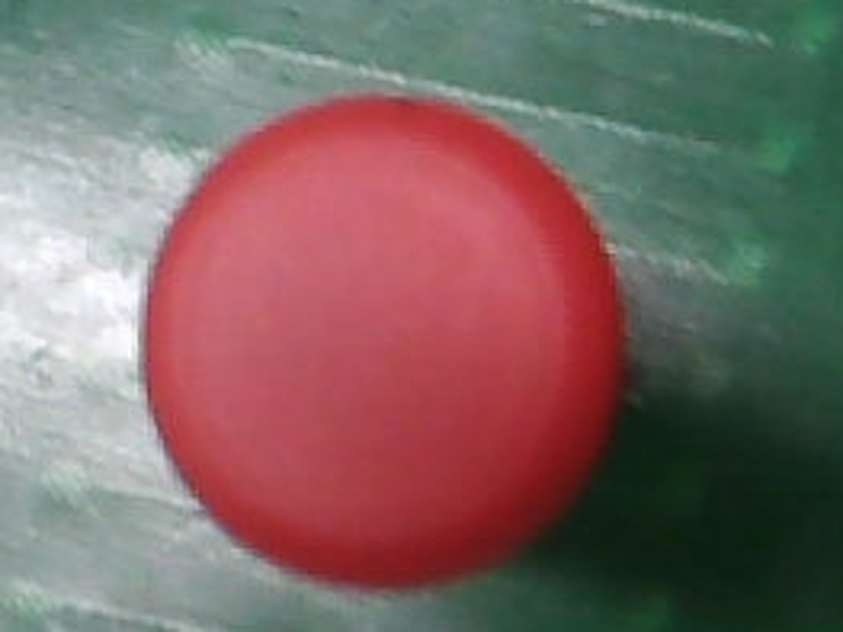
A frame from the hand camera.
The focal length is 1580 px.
Prompt: Can the hand, opened 20 millimeters, get around the red button located at [383, 312]? (Y/N)
Response: N

